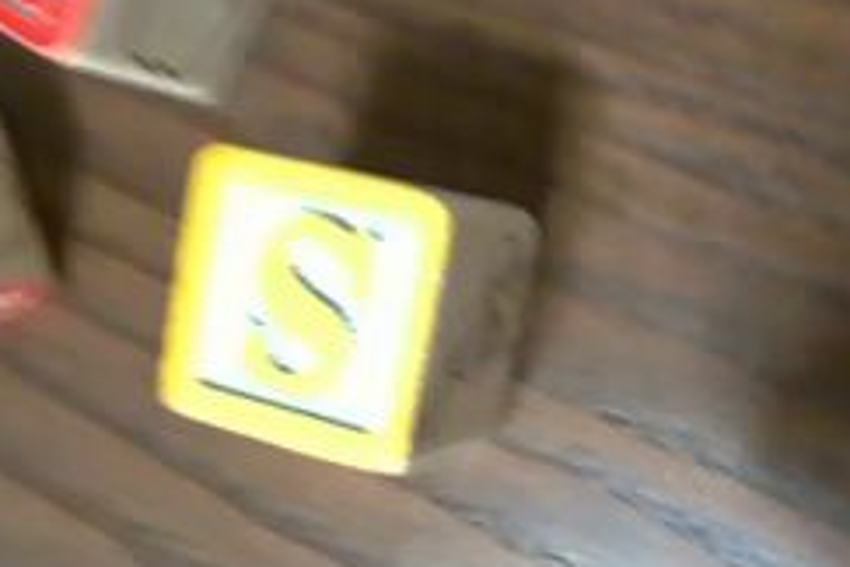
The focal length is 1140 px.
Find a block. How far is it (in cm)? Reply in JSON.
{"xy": [351, 271], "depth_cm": 11.8}
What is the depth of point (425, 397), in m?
0.121
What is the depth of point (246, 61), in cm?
15.2
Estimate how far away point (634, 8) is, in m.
0.136
